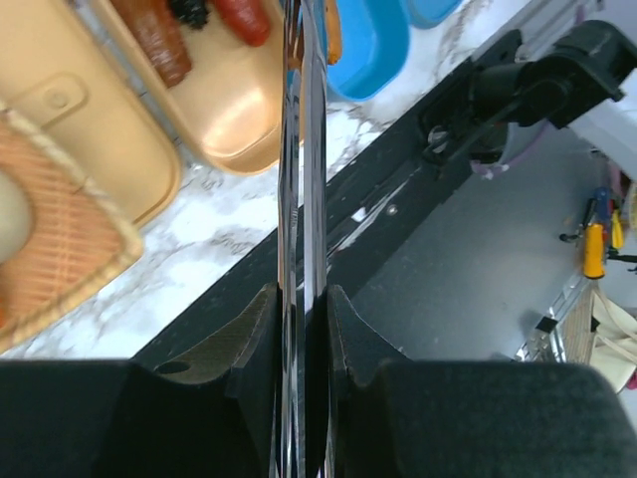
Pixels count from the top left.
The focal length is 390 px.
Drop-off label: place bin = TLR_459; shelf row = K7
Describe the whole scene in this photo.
A wrist or gripper camera looks down past dark gripper fingers at a white, marble-patterned surface holding tan trays, blue containers and a woven basket. Several items, including reddish and brown ones, sit in a tan tray. To the right, beyond the dark edge of the table, there is a grey floor with some yellow-handled tools and other clutter.
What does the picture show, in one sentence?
A gripper reaches over a marble-patterned tabletop with tan trays, blue containers and a woven basket, beside a grey floor.
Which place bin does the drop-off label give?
TLR_459
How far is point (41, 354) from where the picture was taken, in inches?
10.6 inches
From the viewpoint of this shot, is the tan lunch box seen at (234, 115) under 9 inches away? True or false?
false
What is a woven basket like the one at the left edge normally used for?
Holding or carrying items
